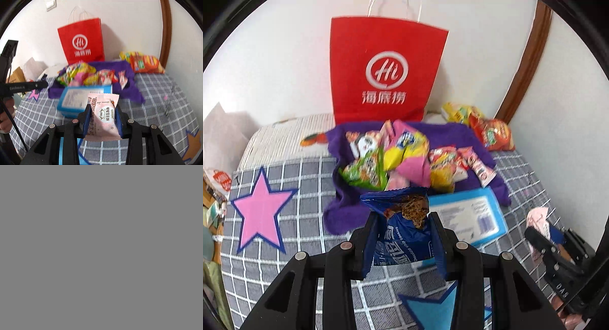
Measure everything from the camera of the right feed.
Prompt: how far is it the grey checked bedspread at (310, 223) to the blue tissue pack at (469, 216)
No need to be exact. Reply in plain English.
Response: The segment joining the grey checked bedspread at (310, 223) and the blue tissue pack at (469, 216) has a length of 246mm.

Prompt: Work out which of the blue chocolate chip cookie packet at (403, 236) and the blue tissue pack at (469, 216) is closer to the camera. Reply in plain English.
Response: In the depth comparison of the blue chocolate chip cookie packet at (403, 236) and the blue tissue pack at (469, 216), the closer one is the blue chocolate chip cookie packet.

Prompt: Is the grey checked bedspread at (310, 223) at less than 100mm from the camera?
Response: No.

